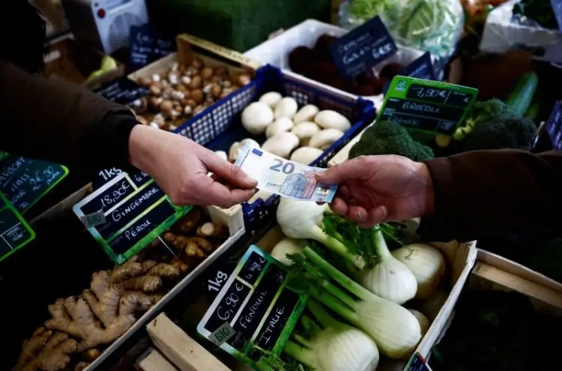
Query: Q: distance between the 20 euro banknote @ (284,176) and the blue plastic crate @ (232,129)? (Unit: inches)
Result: 19.0 inches
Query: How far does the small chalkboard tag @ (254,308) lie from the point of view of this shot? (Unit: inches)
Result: 34.4 inches
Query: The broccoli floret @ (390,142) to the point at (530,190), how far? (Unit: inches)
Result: 8.7 inches
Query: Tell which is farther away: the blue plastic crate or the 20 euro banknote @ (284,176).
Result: the blue plastic crate
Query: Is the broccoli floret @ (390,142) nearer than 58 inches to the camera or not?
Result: yes
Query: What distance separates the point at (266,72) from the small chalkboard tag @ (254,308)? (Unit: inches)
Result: 22.4 inches
